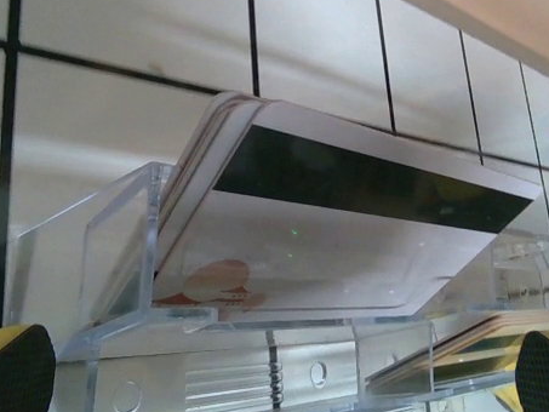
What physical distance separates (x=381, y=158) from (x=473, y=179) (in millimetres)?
26

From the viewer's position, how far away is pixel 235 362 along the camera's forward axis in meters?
0.185

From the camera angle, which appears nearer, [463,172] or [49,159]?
[463,172]

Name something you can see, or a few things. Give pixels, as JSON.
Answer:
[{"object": "clear plastic box", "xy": [296, 370]}]

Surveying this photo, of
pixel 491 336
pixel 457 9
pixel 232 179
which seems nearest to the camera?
pixel 232 179

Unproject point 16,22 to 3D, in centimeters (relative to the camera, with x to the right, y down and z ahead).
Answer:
(-8.6, -6.1, 15.6)

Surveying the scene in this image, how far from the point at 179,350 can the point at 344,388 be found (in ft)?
0.275

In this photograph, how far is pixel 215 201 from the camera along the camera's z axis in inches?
3.19

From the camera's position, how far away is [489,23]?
1.291 feet

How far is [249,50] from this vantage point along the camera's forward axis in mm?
218

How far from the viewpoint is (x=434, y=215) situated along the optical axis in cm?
10.3

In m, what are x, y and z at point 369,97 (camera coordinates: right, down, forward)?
(0.054, -0.062, 0.269)

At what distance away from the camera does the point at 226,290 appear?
0.095m

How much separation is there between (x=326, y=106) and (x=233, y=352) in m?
0.130

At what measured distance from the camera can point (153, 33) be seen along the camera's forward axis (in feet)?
0.615

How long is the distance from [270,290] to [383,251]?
26mm

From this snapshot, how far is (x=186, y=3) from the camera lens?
7.87 inches

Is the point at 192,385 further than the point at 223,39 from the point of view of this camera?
No
